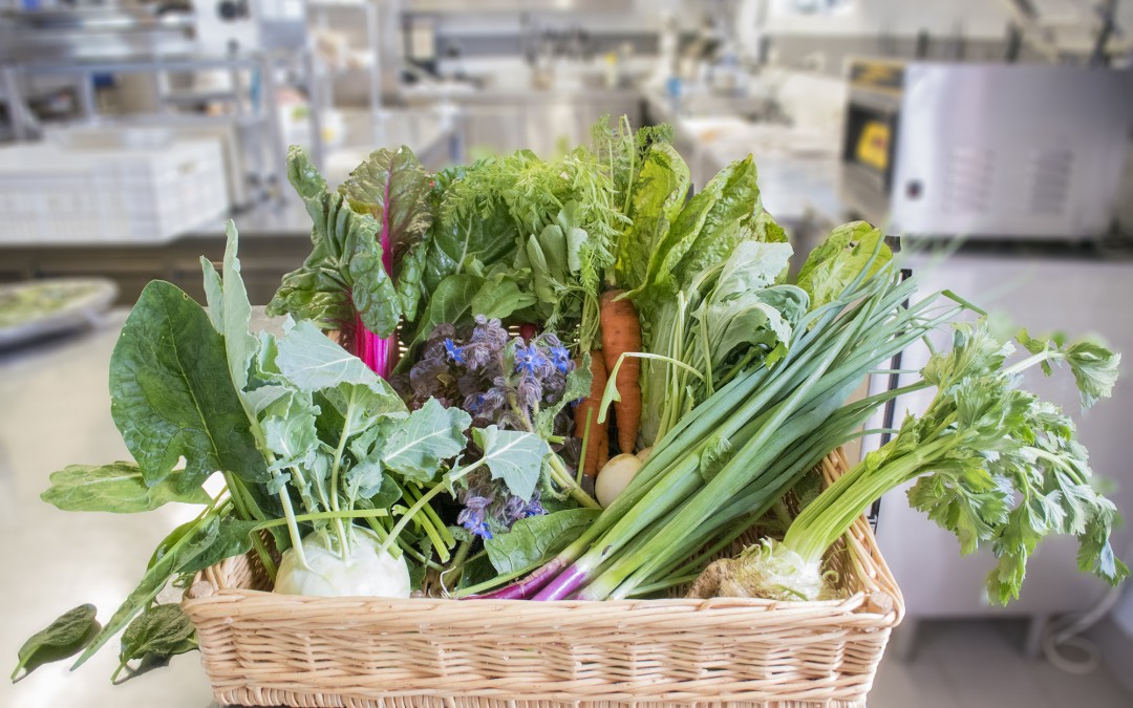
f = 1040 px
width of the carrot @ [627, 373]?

roughly 1 inch

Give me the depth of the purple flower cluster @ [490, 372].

That's 30 inches.

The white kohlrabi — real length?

About 3 inches.

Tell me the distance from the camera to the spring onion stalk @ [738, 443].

I'd say 30 inches.

